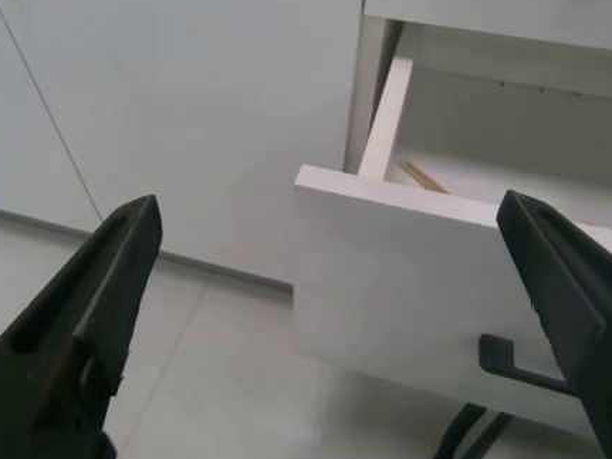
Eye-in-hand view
The spot at pixel (287, 347) or the spot at pixel (216, 54), which one's closer? Going with the spot at pixel (216, 54).
Figure out whether the spot at pixel (430, 267) or the spot at pixel (338, 152) is nearer the camera. I'd say the spot at pixel (430, 267).
Which is the far one, the spot at pixel (554, 192) or the spot at pixel (323, 12)? The spot at pixel (554, 192) lies farther out.
How far away does the spot at pixel (605, 262) sit from the point where this was shot? Round it. That's 0.10 meters.
